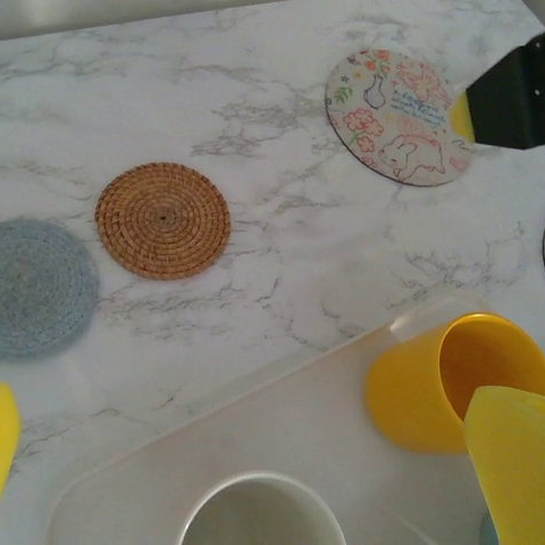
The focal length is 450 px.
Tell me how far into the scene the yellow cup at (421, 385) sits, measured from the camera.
26.3 centimetres
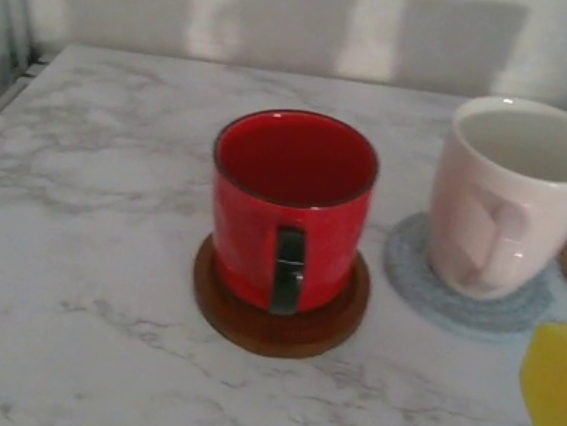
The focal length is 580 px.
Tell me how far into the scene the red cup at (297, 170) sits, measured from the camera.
35.7 centimetres
